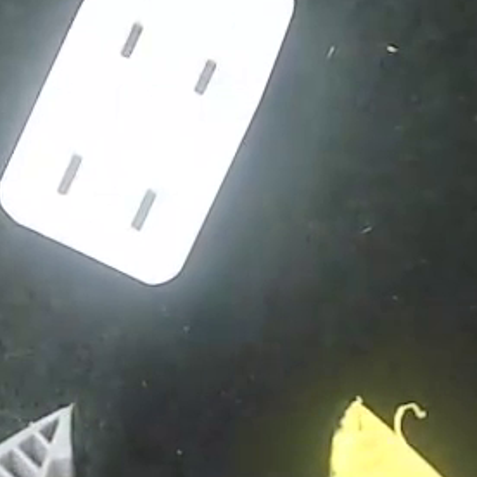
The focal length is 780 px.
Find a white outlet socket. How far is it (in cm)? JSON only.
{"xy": [147, 127], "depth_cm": 11.2}
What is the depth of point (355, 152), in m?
0.135
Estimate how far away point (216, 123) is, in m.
0.112
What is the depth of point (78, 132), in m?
0.112
